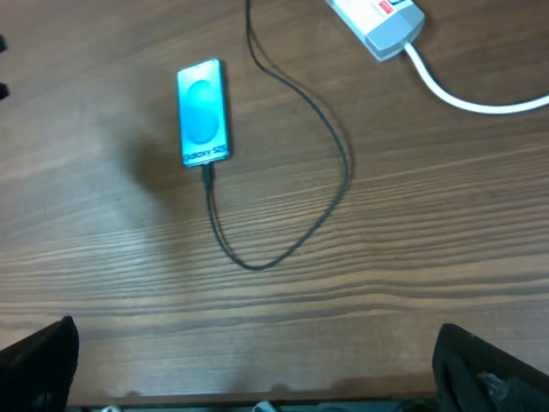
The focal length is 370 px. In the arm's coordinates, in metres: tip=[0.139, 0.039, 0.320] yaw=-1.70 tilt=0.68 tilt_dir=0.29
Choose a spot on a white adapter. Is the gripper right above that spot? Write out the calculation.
White adapter: pixel (386, 22)
Spot straight below the gripper: (353, 291)
Gap right in the picture: about 0.052 m
Gap up in the picture: about 0.301 m
Picture right, in the arm's axes = (cos(yaw), sin(yaw)) = (cos(-1.70), sin(-1.70)) = (-0.129, -0.992)
Picture up, in the arm's axes = (-sin(yaw), cos(yaw)) = (0.992, -0.129)
Move = gap right * picture right + gap up * picture up = 0.052 * (-0.129, -0.992) + 0.301 * (0.992, -0.129) = (0.292, -0.090) m
New position = tip + move = (0.139, 0.039) + (0.292, -0.090) = (0.431, -0.051) m
Length of the move = sqrt(0.292^2 + (-0.090)^2) = 0.306 m
Lined up (within 0.02 m)? 0.306 >= 0.02, so no
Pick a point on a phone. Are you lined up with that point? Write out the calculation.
Phone: pixel (203, 104)
Spot straight below the gripper: (353, 291)
Gap right in the picture: about -0.188 m
Gap up in the picture: about 0.244 m
Picture right, in the arm's axes = (cos(yaw), sin(yaw)) = (cos(-1.70), sin(-1.70)) = (-0.129, -0.992)
Picture up, in the arm's axes = (-sin(yaw), cos(yaw)) = (0.992, -0.129)
Move = gap right * picture right + gap up * picture up = -0.188 * (-0.129, -0.992) + 0.244 * (0.992, -0.129) = (0.266, 0.155) m
New position = tip + move = (0.139, 0.039) + (0.266, 0.155) = (0.405, 0.194) m
Length of the move = sqrt(0.266^2 + 0.155^2) = 0.308 m
Lined up (within 0.02 m)? 0.308 >= 0.02, so no
